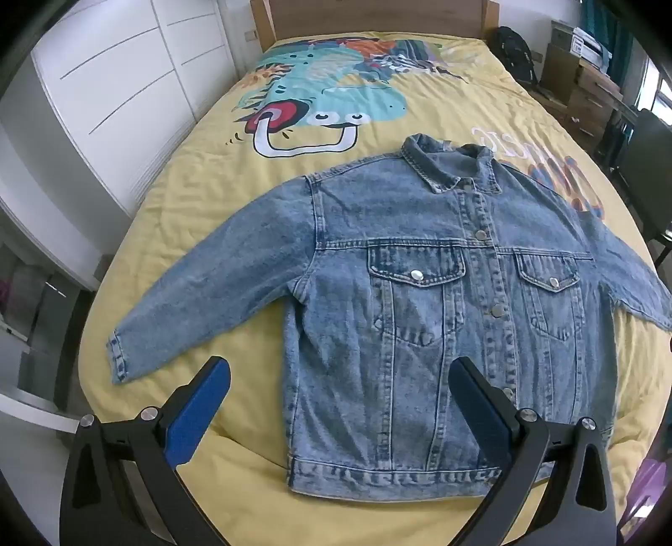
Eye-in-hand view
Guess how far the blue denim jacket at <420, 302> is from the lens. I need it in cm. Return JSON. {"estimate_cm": 30.2}
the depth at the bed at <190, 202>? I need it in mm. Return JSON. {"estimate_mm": 456}
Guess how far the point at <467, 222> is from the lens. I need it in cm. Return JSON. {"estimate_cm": 34.3}
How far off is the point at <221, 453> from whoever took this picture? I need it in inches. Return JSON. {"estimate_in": 9.6}
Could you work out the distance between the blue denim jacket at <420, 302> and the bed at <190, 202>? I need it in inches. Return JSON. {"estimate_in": 18.6}
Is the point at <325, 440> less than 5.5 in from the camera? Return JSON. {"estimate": false}
